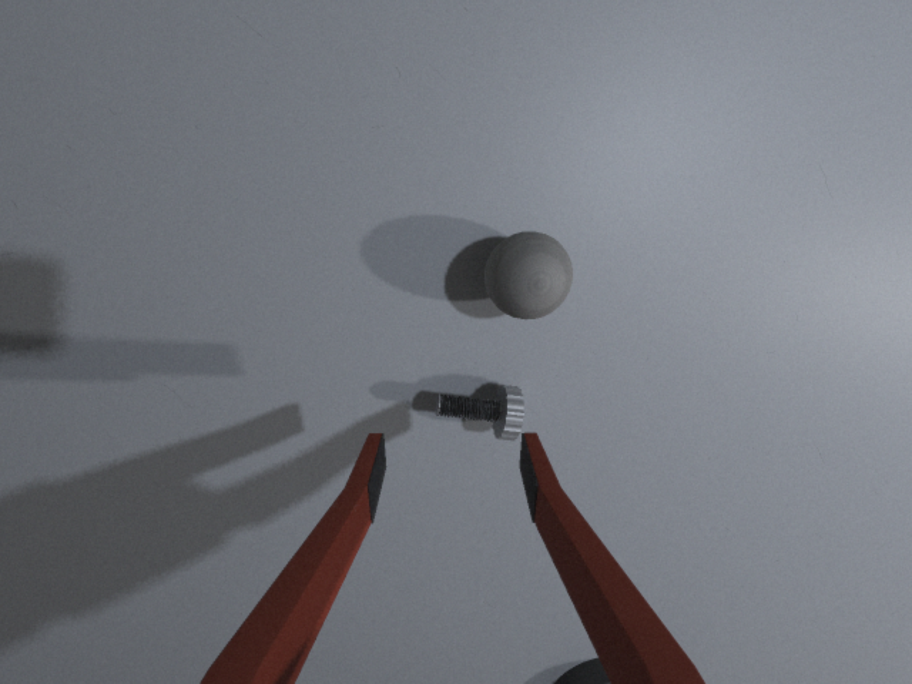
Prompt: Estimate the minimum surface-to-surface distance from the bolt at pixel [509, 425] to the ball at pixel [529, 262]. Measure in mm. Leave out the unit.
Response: 39

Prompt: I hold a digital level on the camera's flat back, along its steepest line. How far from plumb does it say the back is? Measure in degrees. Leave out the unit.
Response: 70

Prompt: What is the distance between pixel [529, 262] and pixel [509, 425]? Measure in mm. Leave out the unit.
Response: 82

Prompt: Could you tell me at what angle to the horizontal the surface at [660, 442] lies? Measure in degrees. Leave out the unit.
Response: 0

